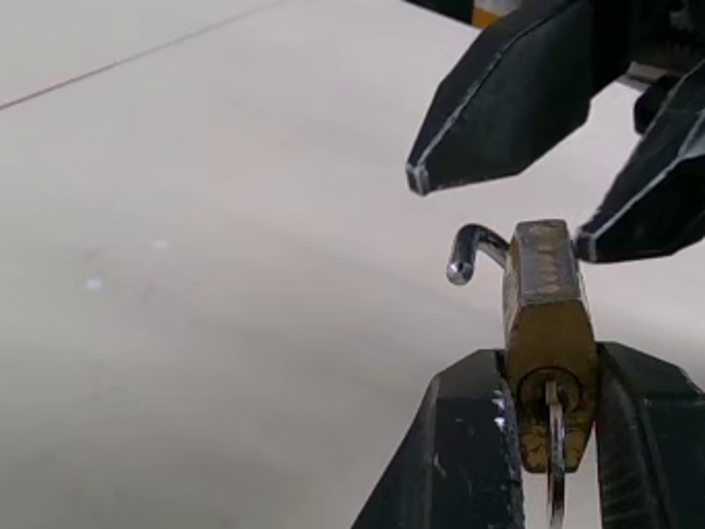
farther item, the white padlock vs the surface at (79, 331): no white padlock in view
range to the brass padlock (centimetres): 9
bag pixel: no bag visible
